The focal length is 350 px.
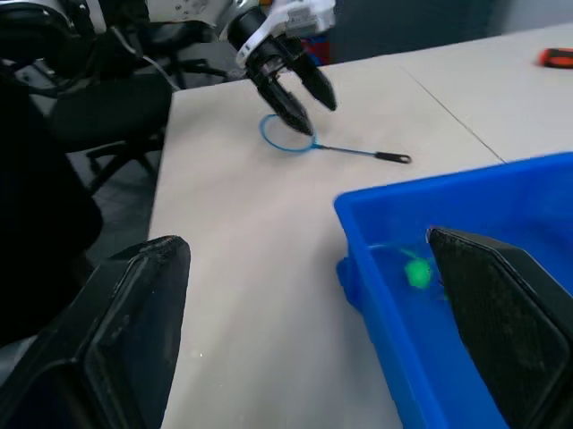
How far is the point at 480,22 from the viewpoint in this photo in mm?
791

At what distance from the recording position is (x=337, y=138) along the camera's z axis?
432 millimetres

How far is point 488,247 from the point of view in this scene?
0.075 meters

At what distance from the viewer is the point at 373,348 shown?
23.4 centimetres

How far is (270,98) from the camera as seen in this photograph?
14.42 inches

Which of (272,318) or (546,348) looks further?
(272,318)

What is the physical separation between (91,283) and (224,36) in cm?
35.5

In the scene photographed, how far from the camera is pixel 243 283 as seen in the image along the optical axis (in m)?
0.292

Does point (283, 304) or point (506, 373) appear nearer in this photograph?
point (506, 373)

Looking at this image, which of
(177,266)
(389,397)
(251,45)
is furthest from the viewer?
(251,45)

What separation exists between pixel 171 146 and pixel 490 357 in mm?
455

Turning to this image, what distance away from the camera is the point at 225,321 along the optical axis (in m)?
0.268

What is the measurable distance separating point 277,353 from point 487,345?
0.641 feet

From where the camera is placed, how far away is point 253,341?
25.5 cm

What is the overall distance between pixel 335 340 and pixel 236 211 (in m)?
0.171

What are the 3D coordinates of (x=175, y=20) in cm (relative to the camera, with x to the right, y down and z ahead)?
(-10.8, -18.7, 33.8)

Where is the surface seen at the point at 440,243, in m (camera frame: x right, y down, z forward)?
(0.042, 0.009, 0.096)

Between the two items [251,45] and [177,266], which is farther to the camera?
[251,45]

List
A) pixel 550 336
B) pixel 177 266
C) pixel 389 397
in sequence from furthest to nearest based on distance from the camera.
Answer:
pixel 389 397 > pixel 177 266 > pixel 550 336

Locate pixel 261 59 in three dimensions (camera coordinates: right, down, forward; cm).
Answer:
(-2.5, -15.3, 34.9)

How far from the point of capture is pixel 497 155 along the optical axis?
1.281 ft

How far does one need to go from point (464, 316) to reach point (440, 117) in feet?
1.413

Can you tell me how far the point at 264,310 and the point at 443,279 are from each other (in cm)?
19.5
